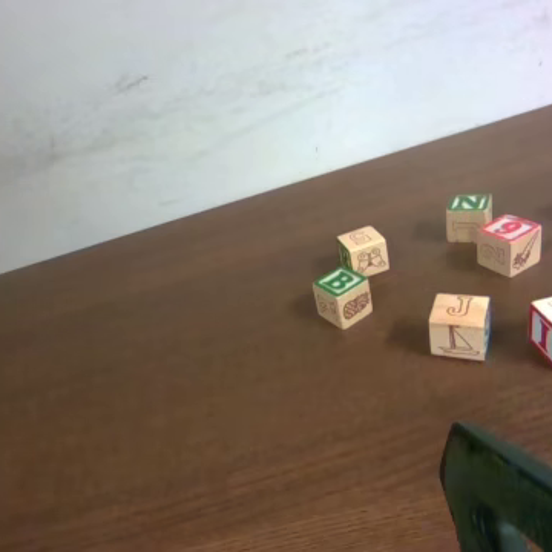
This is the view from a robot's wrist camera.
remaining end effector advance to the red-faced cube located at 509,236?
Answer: Approx. 10.1 in
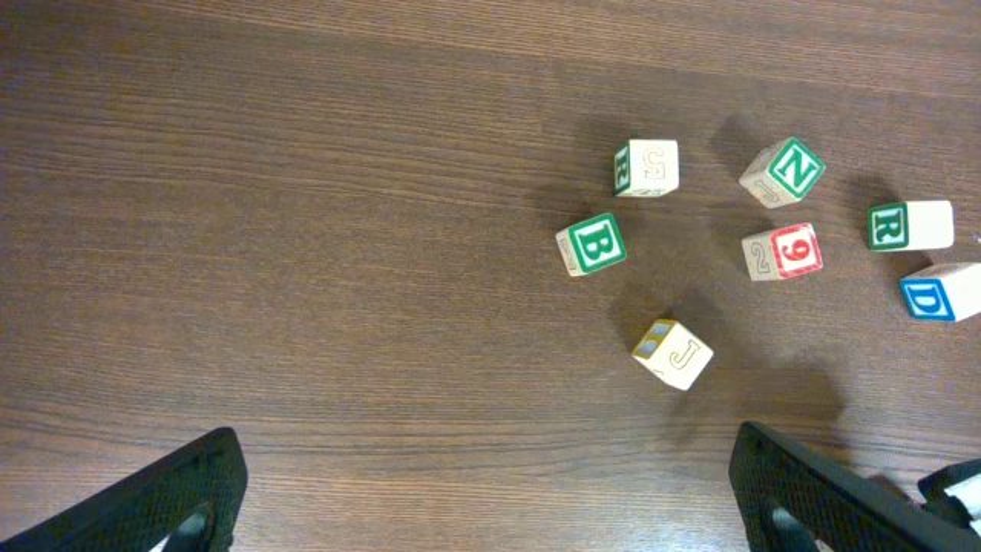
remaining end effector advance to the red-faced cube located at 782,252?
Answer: Approx. 8.4 in
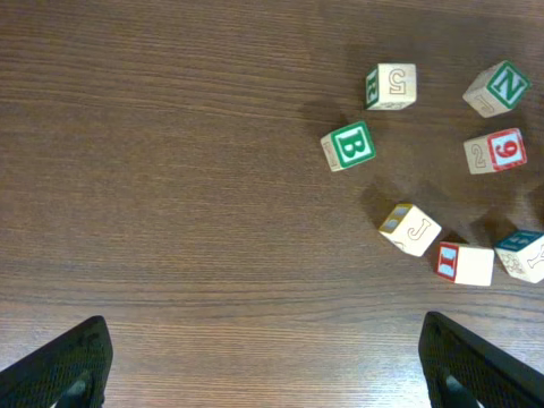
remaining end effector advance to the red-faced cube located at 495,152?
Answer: Approx. 8.4 in
